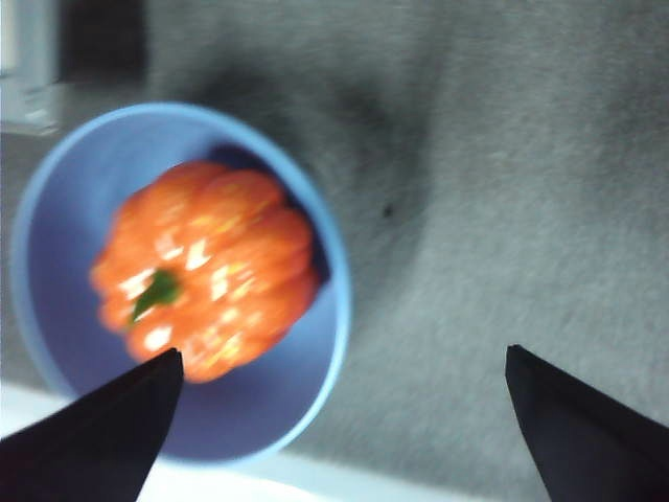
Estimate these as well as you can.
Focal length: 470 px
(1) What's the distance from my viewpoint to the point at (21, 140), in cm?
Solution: 24.3 cm
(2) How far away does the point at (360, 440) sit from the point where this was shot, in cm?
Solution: 22.8 cm
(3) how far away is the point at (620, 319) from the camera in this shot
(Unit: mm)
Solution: 186 mm
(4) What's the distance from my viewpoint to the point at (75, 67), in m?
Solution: 0.225 m
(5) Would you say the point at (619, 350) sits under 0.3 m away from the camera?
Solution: yes
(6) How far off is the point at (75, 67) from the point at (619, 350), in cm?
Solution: 27.1 cm
